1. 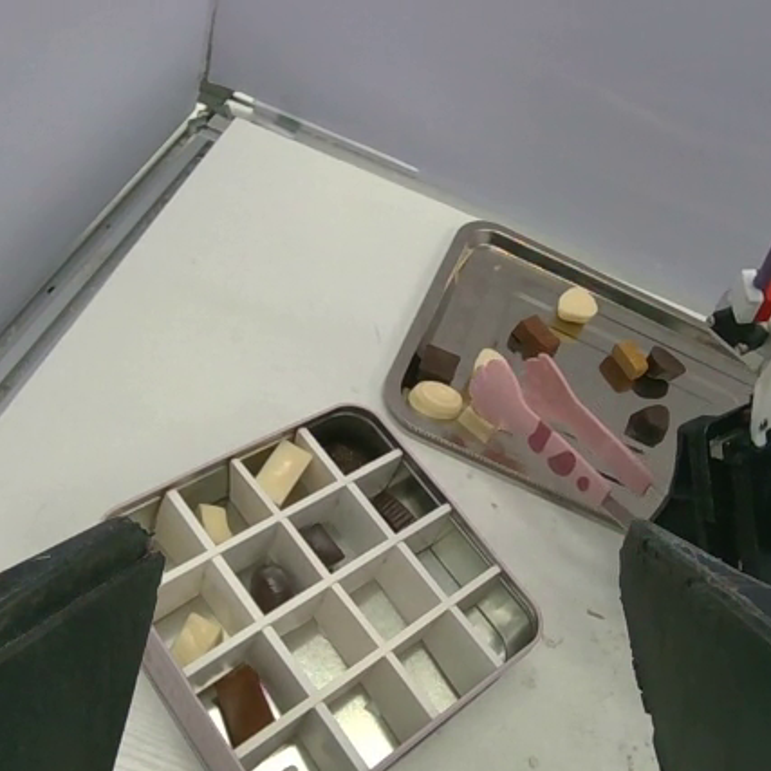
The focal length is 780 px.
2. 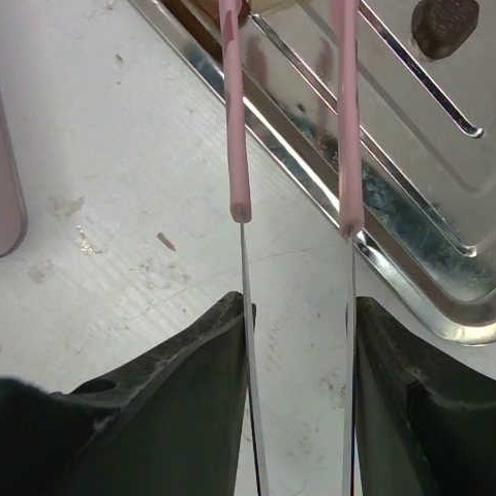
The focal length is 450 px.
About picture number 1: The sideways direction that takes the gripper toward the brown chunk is left.
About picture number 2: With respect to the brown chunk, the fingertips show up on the left side of the frame.
